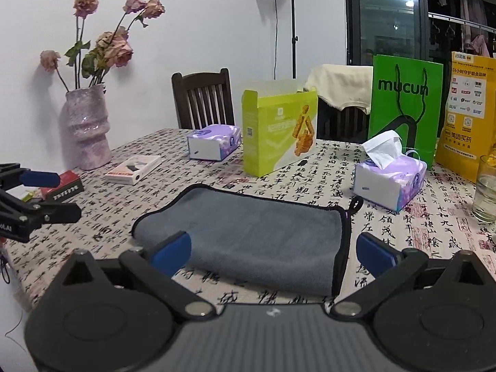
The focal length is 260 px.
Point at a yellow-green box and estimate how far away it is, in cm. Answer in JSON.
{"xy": [280, 113], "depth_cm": 52.7}
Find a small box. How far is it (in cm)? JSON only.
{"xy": [212, 142], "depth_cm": 61.3}
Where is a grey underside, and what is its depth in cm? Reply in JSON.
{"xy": [280, 246], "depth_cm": 32.0}
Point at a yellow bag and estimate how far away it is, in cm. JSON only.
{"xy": [480, 102], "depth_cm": 42.8}
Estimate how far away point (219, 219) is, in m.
0.381
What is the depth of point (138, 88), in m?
0.847
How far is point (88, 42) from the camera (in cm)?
41.4
